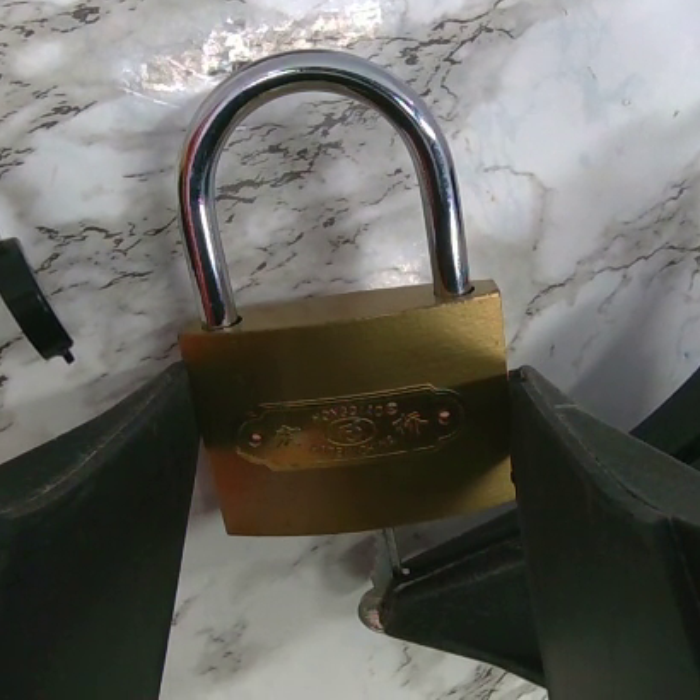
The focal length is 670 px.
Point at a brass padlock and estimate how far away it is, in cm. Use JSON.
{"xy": [344, 425], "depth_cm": 13.9}
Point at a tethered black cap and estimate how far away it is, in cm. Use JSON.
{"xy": [21, 299], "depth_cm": 11.1}
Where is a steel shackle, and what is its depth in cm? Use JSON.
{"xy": [320, 67], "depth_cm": 12.0}
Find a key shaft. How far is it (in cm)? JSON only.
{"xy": [393, 557], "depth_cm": 16.9}
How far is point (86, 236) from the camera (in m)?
0.14
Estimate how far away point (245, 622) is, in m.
0.17
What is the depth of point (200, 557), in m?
0.16
